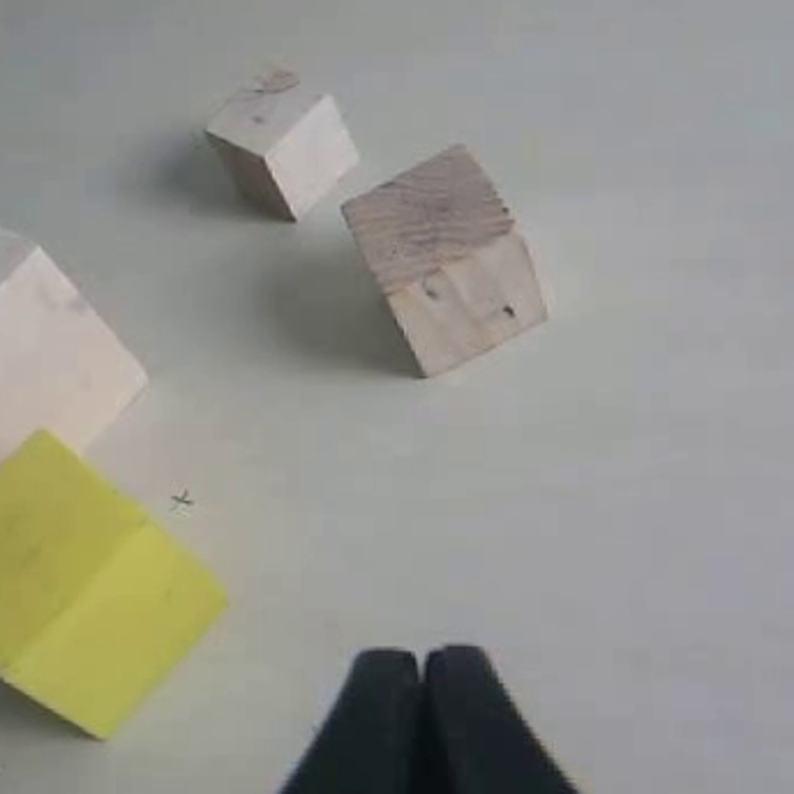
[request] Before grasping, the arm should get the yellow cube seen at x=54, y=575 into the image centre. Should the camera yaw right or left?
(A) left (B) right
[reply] (A) left
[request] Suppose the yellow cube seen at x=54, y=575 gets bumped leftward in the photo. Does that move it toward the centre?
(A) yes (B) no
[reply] (B) no
